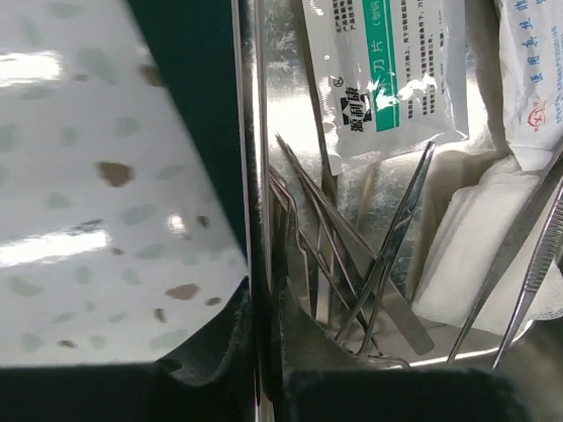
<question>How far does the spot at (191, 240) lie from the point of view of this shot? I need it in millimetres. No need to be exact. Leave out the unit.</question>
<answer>254</answer>
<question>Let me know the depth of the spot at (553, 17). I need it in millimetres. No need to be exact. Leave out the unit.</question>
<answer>173</answer>
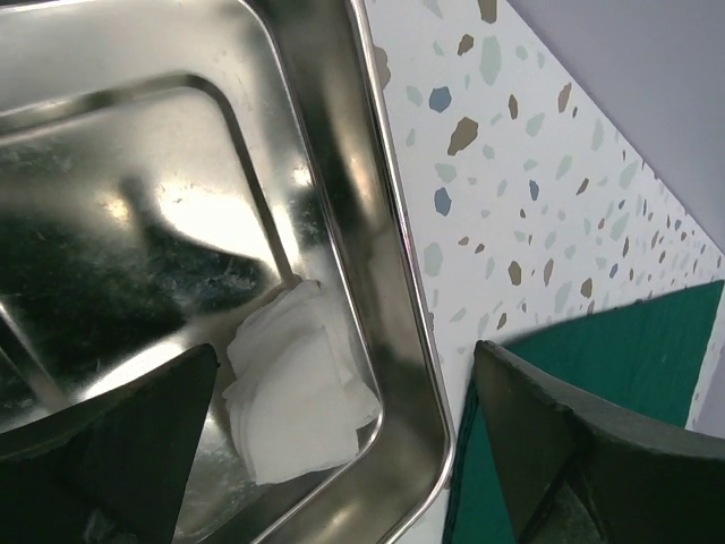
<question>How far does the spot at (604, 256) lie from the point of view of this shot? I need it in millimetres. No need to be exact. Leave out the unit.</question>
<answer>376</answer>
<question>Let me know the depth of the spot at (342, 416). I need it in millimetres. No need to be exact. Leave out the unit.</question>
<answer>191</answer>
